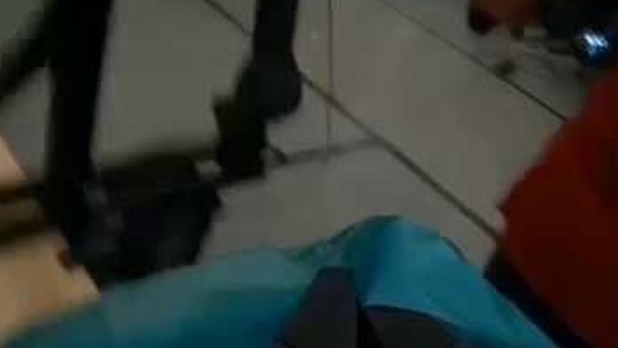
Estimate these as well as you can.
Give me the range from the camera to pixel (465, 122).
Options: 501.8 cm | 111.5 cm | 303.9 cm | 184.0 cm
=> 303.9 cm
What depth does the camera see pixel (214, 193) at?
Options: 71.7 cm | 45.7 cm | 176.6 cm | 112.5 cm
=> 71.7 cm
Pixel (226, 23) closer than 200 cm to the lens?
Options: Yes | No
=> No
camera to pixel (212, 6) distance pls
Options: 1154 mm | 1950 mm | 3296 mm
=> 3296 mm
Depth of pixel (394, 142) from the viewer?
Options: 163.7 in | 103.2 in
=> 103.2 in
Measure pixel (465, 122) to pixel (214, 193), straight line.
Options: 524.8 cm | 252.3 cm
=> 252.3 cm
